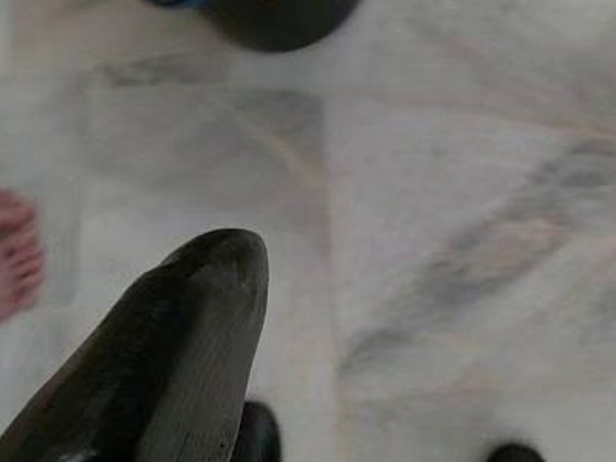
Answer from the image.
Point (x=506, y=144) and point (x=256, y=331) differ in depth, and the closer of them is point (x=256, y=331).
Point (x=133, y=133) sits 85 cm from the camera.
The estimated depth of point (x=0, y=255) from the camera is 84 cm.
